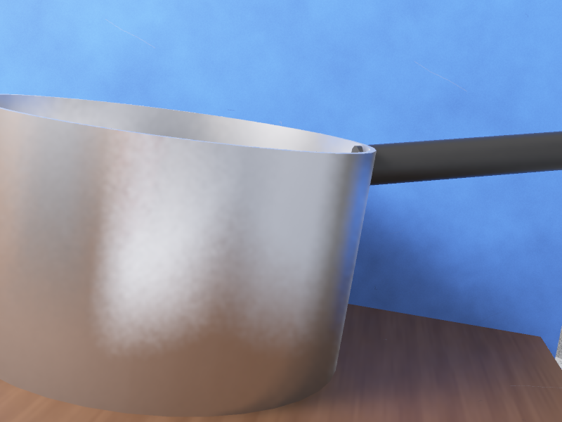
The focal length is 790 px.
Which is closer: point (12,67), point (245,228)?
Point (245,228)
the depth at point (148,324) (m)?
0.320 m
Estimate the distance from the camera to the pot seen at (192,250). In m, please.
0.316 m
